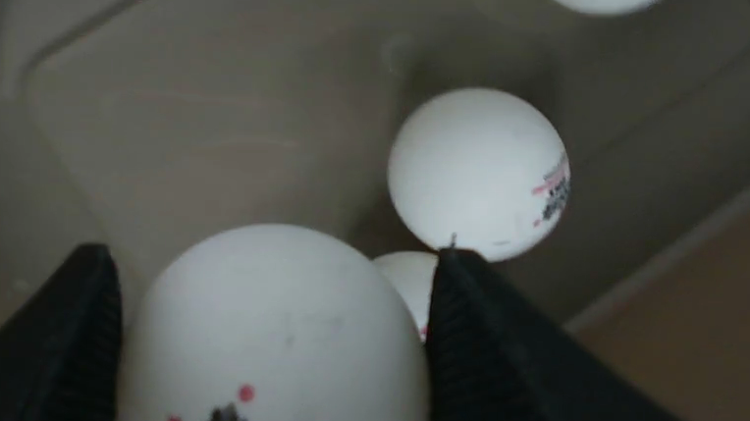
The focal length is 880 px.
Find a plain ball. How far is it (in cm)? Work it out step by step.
Position in the image: (476, 164)
Edges: (390, 153), (568, 191)
Size in pixels = √((568 − 390)² + (191 − 153)²) = 182 px
True size ≈ 4.2 cm
Distance from the camera = focal length × true size / size in pixels = 880 × 4.2 / 182 = 20.3 cm
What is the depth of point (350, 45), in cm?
23.8
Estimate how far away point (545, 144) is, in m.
0.21
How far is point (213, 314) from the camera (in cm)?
10.5
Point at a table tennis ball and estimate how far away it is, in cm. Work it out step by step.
Position in the image: (272, 336)
Edges: (129, 330), (415, 330)
Size in pixels = 415 − 129 = 286 px
True size ≈ 3.6 cm
Distance from the camera = focal length × true size / size in pixels = 880 × 3.6 / 286 = 11.1 cm
